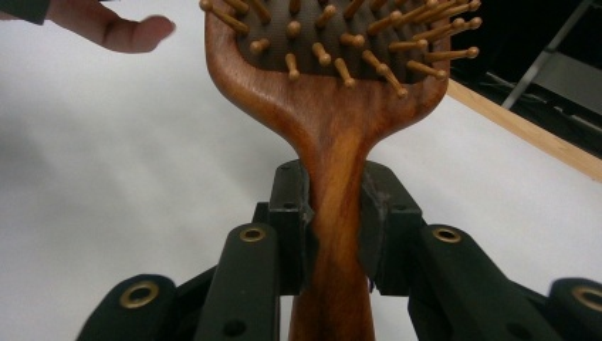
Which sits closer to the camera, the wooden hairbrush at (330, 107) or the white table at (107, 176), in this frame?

The wooden hairbrush.

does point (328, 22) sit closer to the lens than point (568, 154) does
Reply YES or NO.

YES.

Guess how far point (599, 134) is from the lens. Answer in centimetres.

162.0 cm.

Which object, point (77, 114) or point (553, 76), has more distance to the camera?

Point (553, 76).

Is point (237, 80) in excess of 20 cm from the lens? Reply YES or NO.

NO.

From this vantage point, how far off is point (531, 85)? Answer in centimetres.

147.5 cm.

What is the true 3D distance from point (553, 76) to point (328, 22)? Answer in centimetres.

173.8 cm.

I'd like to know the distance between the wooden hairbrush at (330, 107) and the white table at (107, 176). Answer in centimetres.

21.7 cm.

